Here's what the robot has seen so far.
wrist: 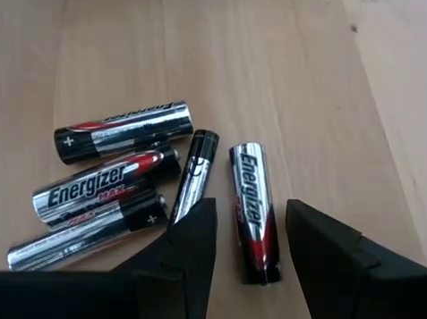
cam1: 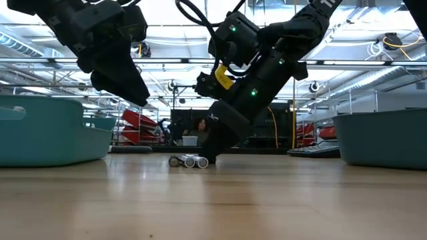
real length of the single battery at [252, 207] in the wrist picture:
50 millimeters.
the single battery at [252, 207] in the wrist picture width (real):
13 millimeters.
